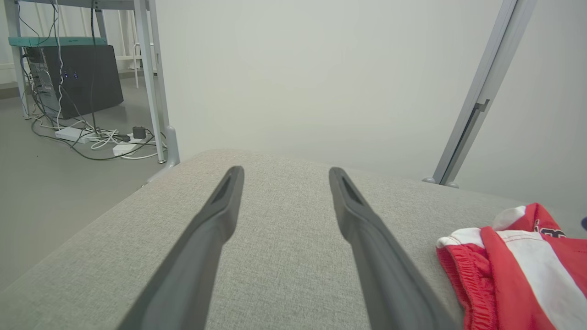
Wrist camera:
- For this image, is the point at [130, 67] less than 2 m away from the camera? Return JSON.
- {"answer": false}
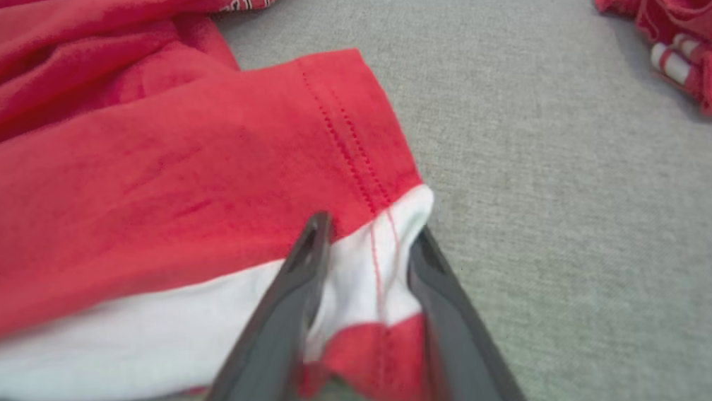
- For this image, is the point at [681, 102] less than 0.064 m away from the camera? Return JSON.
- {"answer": false}
